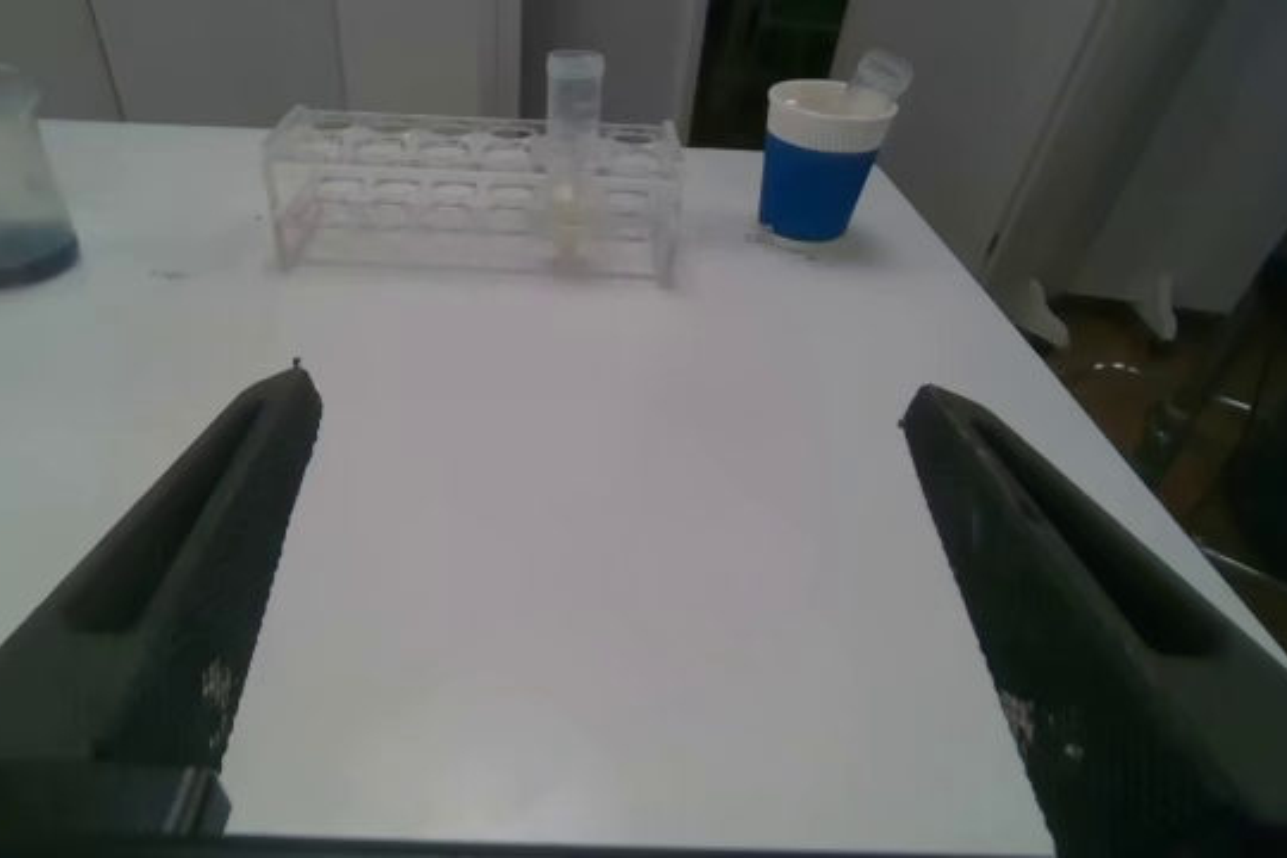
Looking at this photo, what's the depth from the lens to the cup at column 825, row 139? 45.8 cm
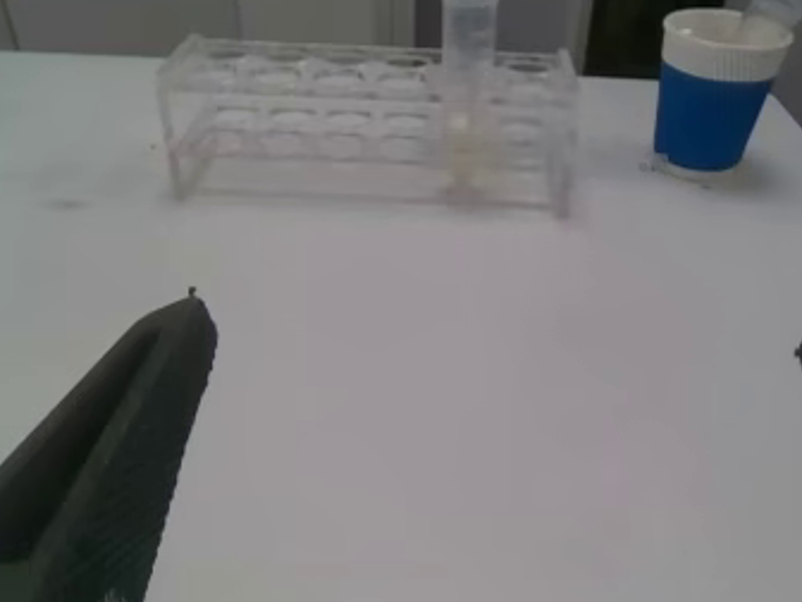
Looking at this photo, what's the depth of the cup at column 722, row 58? 45.5 cm
